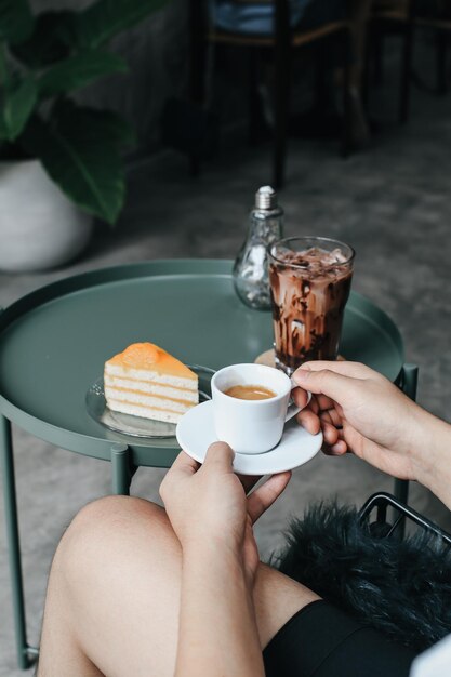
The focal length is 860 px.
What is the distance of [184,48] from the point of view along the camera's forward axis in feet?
12.6

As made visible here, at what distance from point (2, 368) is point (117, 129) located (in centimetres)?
160

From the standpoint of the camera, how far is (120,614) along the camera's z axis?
0.80 metres

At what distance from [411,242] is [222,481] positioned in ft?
7.91

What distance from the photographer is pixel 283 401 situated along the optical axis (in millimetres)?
893

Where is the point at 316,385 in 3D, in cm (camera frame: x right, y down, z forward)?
(10, 5, 95)

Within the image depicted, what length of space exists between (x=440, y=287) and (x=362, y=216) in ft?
2.19

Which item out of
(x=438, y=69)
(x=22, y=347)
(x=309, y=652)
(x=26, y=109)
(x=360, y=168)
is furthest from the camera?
(x=438, y=69)

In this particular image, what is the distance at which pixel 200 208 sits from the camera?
3350mm

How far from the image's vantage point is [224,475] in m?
0.80

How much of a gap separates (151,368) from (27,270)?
5.83 ft

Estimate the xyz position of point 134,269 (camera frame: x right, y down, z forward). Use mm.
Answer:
(-156, -118, 1480)

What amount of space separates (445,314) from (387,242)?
0.59m

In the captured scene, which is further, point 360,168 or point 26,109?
point 360,168

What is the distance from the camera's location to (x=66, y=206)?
2660 millimetres

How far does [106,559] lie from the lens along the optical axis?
83cm

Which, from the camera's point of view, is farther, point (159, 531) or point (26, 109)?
point (26, 109)

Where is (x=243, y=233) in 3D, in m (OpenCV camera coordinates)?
(0.07, -0.38, 3.09)

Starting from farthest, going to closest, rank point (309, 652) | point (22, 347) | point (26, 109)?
point (26, 109) > point (22, 347) > point (309, 652)

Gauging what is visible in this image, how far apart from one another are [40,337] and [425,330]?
1.42 metres

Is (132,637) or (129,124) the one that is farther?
(129,124)

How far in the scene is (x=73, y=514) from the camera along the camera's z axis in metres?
1.70

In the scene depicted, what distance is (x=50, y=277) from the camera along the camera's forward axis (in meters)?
2.71
